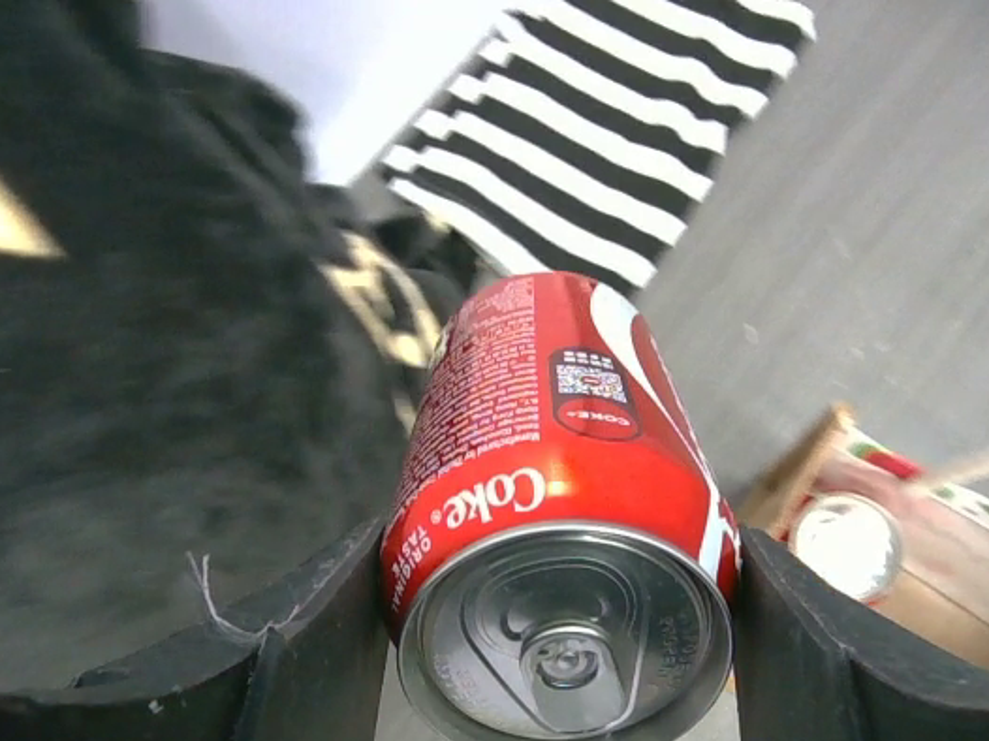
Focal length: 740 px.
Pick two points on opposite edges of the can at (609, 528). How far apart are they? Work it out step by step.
True size ~ 5.9 cm
Endpoints: (395, 504), (741, 543)
Size in pixels = sqrt((741 - 395)**2 + (543 - 504)**2) = 348 px
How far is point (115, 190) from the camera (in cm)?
25.2
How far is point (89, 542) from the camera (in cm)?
26.1
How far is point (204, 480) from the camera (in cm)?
28.8
